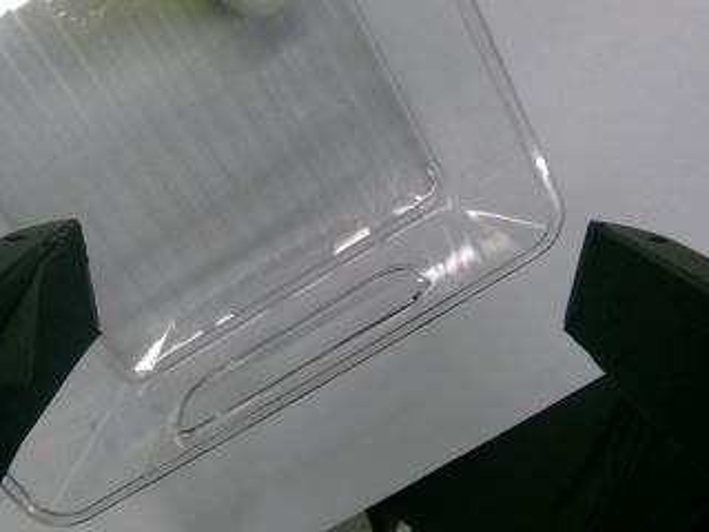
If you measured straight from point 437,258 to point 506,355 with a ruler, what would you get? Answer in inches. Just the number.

2.3

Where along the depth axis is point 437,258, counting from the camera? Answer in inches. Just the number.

8.0

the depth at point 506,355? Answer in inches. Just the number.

8.8

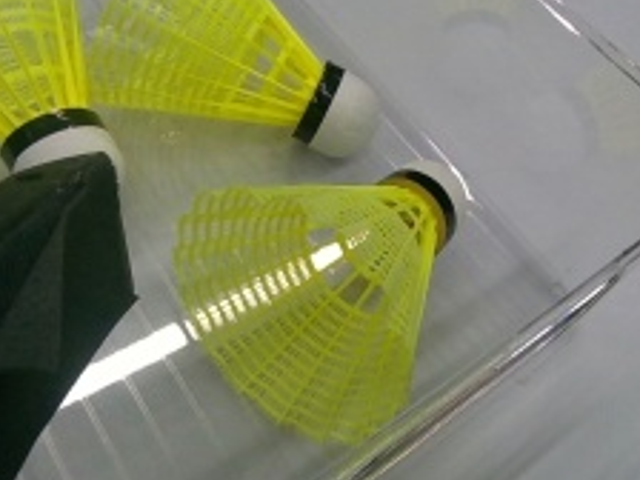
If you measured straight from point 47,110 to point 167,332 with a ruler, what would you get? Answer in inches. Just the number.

2.6

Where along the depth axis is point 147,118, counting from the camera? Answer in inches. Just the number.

8.4

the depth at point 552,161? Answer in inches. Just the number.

8.9

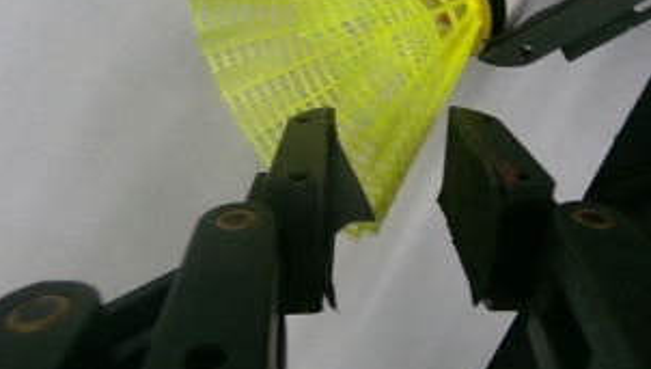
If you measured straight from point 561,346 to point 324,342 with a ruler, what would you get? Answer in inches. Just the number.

4.6

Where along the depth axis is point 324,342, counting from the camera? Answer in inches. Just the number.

6.9

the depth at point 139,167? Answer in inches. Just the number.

6.2

